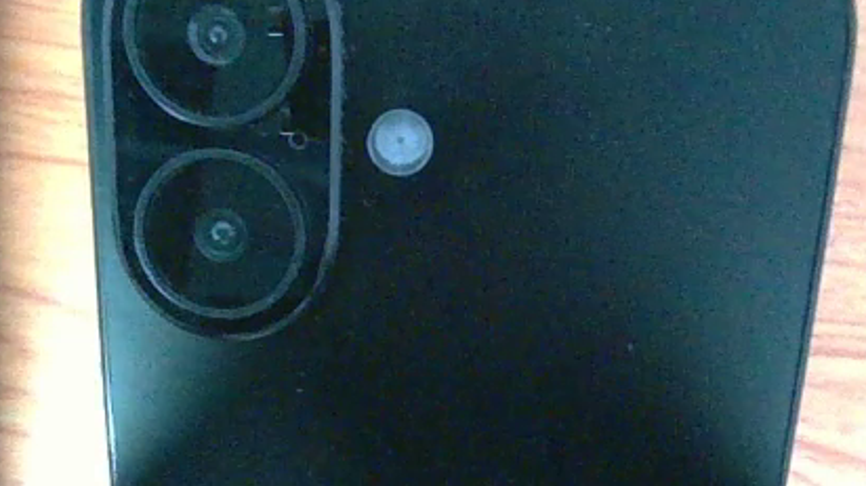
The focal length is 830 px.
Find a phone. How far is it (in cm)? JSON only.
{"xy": [461, 171], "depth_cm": 7.4}
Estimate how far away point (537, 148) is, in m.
0.074
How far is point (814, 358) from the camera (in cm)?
12.3
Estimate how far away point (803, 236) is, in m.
0.077
